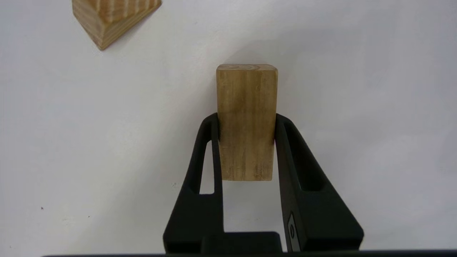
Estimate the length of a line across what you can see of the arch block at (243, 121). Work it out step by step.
Real span ≈ 2.8 cm
Endpoints: (218, 121), (275, 123)
Span in the image = √((275 - 218)² + (123 - 121)²) = 57 px
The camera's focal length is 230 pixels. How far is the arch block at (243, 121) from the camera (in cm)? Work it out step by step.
Distance = focal length · real span / span in the image = 230 · 2.8 / 57 = 11.3 cm
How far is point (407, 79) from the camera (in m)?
0.13
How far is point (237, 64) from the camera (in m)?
0.13
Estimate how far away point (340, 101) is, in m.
0.14
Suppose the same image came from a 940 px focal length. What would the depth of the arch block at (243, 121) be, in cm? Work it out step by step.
Distance = focal length · real span / span in the image = 940 · 2.8 / 57 = 46.2 cm
